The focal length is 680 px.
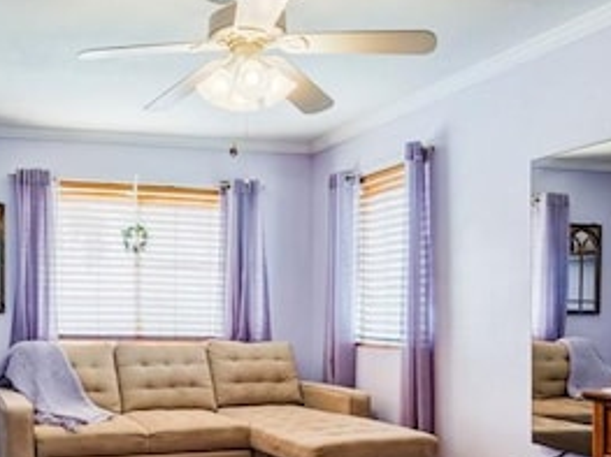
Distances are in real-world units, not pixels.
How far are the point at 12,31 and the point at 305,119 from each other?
231 cm

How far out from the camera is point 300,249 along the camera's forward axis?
18.3 ft

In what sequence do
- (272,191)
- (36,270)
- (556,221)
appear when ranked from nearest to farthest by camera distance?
(556,221)
(36,270)
(272,191)

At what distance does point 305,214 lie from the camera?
18.5ft

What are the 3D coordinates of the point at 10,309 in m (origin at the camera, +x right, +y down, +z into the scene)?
(-2.06, 0.56, 4.43)

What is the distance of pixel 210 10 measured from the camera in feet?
9.91

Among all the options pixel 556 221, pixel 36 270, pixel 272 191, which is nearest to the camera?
pixel 556 221

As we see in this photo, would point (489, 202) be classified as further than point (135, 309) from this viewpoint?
No

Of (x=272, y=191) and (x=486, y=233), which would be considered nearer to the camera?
(x=486, y=233)

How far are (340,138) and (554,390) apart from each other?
8.13 ft

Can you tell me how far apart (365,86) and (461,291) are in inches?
51.3

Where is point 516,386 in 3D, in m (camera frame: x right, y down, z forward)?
(1.02, 0.82, 3.74)

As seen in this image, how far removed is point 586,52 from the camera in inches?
141

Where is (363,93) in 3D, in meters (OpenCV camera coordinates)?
(0.30, -0.80, 4.44)

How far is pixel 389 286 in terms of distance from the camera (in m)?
4.77

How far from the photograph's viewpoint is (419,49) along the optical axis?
270cm

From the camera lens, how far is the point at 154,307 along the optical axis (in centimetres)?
498

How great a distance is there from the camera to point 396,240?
4.73m

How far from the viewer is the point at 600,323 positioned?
3.37m

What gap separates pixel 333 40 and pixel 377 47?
0.57 ft

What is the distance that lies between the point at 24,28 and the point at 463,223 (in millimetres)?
2598

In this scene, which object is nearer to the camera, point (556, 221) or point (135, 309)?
point (556, 221)

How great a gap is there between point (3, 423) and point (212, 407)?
1488mm
